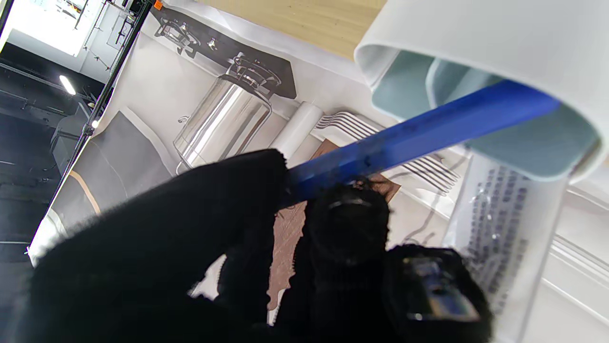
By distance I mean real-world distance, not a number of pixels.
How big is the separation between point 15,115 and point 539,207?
6.09m

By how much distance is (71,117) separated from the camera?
4449 millimetres

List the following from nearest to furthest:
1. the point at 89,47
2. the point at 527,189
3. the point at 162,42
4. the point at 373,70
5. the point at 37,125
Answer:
the point at 527,189, the point at 373,70, the point at 162,42, the point at 37,125, the point at 89,47

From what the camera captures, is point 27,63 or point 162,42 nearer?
point 162,42

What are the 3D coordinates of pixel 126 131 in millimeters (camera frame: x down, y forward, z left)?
(-172, 890, 592)

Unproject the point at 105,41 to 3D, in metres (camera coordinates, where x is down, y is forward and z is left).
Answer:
(-2.712, 4.974, 3.734)

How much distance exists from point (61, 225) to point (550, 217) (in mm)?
1337

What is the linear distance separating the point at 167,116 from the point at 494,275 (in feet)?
2.90

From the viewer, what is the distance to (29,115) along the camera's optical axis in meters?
4.11

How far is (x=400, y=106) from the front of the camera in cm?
12.6

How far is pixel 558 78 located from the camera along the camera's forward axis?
0.06 meters

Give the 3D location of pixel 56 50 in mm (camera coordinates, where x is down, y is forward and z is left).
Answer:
(-2378, 4648, 4406)

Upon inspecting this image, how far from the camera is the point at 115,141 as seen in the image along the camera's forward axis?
907 mm

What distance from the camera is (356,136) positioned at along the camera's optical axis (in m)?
0.49

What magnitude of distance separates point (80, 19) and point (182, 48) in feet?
19.38

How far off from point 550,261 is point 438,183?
174 mm

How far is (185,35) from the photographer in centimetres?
81.0

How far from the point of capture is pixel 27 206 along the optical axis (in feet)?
10.64

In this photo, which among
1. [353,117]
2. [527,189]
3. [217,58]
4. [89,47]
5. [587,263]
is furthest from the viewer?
[89,47]

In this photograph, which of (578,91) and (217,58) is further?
(217,58)

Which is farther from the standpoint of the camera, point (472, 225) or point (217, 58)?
point (217, 58)

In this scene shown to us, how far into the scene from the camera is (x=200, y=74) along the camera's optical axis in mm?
761

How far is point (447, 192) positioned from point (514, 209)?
36.6 centimetres
